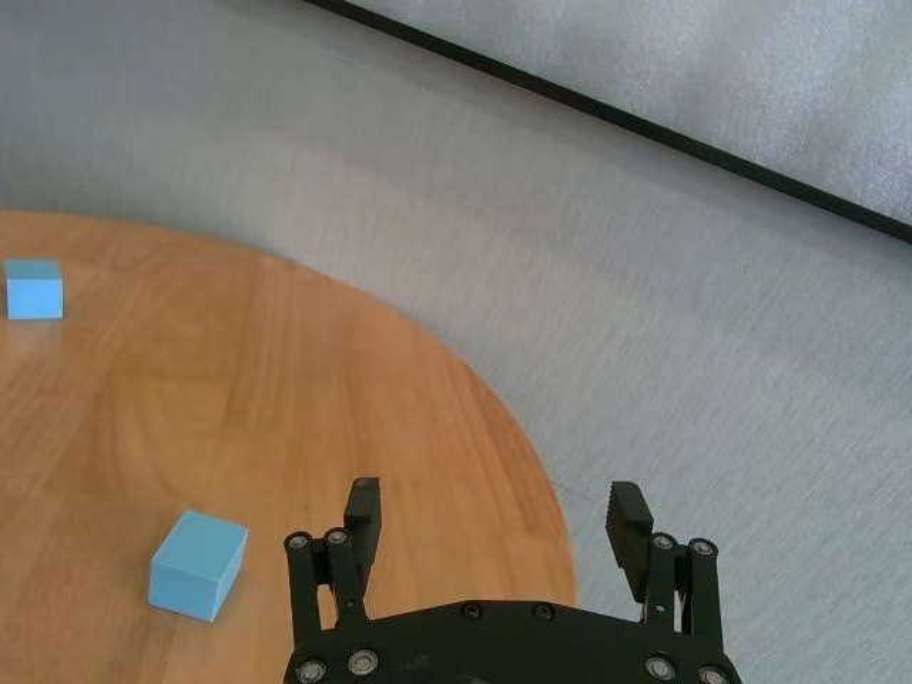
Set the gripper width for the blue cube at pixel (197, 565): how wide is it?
I'd estimate 3.6 cm.
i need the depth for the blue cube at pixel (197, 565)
23.9 cm, roughly.
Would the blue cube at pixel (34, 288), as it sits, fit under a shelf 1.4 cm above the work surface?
No
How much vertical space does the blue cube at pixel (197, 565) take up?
Its top is 3.0 cm up.
